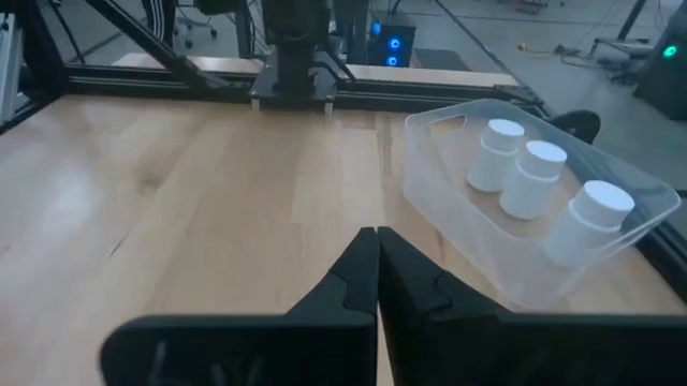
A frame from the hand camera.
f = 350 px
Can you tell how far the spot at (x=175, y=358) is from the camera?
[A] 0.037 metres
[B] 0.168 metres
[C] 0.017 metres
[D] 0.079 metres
A
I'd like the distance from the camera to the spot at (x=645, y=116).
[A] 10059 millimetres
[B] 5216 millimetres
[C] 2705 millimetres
C
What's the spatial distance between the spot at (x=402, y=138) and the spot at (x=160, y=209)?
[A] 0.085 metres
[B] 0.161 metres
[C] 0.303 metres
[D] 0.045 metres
C
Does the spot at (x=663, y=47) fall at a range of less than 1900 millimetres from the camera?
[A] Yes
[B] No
B
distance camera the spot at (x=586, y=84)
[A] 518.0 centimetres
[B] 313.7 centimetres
B
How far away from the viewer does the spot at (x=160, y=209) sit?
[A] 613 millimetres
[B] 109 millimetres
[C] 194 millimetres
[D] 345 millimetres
D
